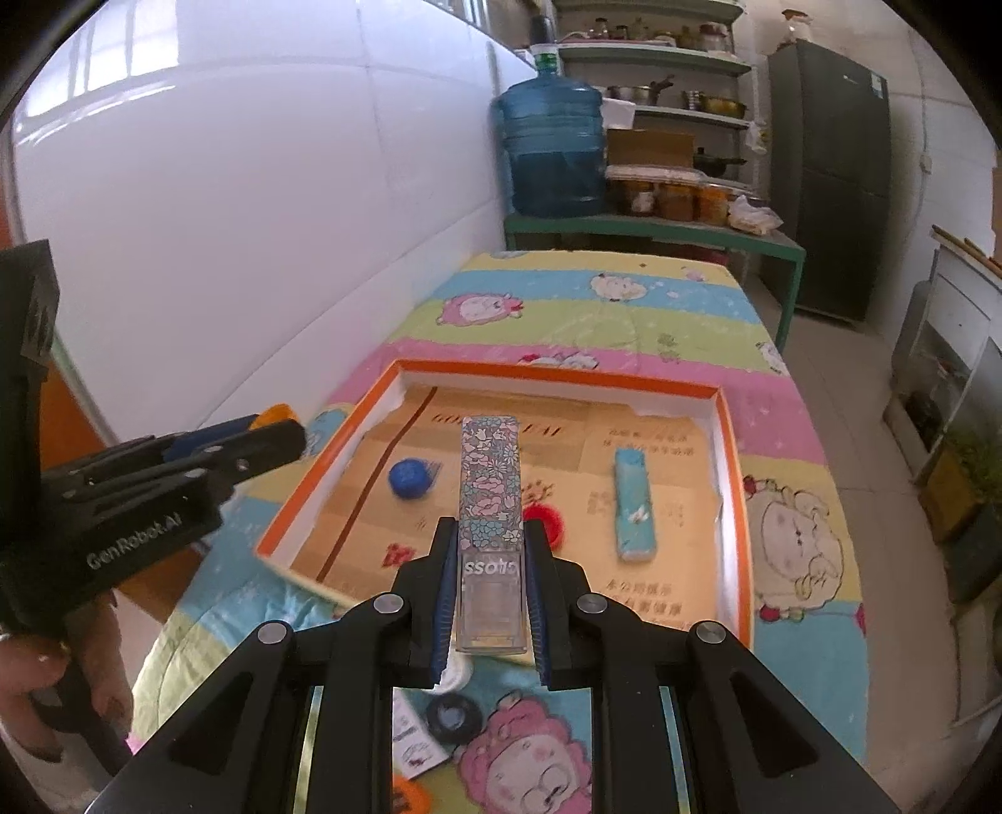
Q: Viewed from the camera, which direction does the little printed card at (417, 749) move if it trades places with the light blue bar: left or right?
A: left B: right
A: B
Q: If a sheet were pulled sideways across the picture so it covered the light blue bar before the little printed card at (417, 749), which side would it come from, right or left?
A: left B: right
A: B
Q: Relative to the little printed card at (417, 749), does the light blue bar belong to the background or the foreground of the shot?
A: the foreground B: the background
A: B
Q: Of the left or right border of the picture, which does the orange-rimmed box at (727, 439) sit away from?
A: right B: left
A: B
Q: With only the camera's flash as light, would the little printed card at (417, 749) receive more flash light than the light blue bar?
A: no B: yes
A: B
